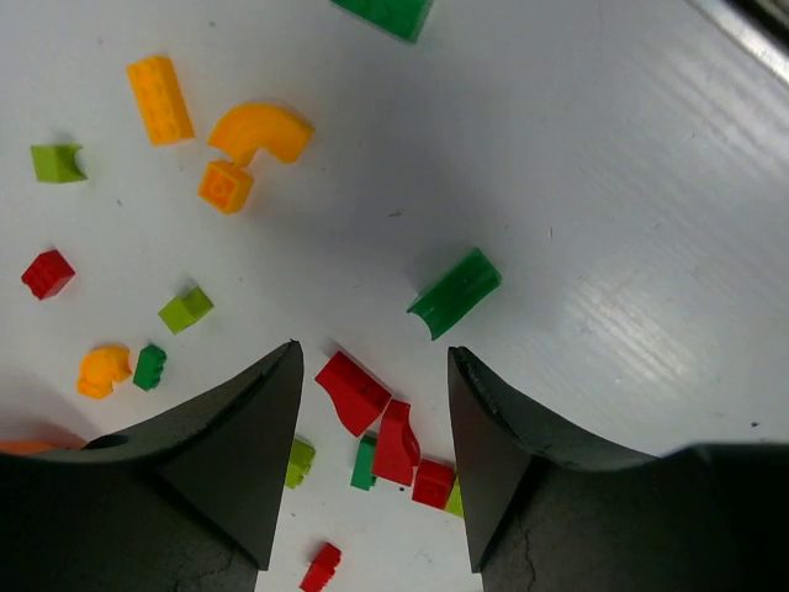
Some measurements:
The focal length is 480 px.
If the small green lego at (x=56, y=159) were knocked straight sideways toward the farther of the photo's left and right edges, which edge would it head for, left or right? Format: JSON

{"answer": "right"}

Which vertical edge of the frame is the closest one to the green brick at (x=152, y=358), left or right? Format: JSON

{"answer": "left"}

If the small green lego at (x=56, y=159) were pushed sideways toward the image's nearest edge, would it go right or left? Format: JSON

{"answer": "left"}

A horizontal line sweeps up the photo from the bottom edge. Which of the small green lego at (x=56, y=159) or the green brick at (x=152, y=358) does it touch first? Format: JSON

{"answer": "the green brick"}

